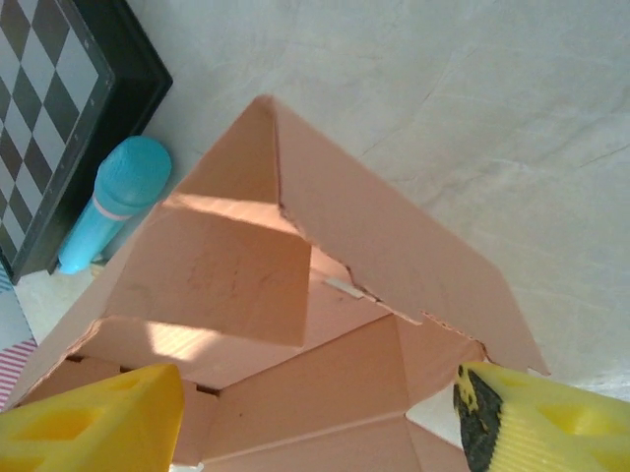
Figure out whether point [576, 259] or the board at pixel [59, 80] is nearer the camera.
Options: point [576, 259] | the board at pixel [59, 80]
point [576, 259]
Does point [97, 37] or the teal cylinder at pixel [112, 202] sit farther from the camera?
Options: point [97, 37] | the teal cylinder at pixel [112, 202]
the teal cylinder at pixel [112, 202]
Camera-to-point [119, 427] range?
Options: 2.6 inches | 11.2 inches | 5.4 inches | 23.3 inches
2.6 inches
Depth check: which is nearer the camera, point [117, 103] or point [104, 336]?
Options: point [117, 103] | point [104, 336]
point [104, 336]
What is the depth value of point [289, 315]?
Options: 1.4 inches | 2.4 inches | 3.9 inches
3.9 inches
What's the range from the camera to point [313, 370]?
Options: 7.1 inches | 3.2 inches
7.1 inches
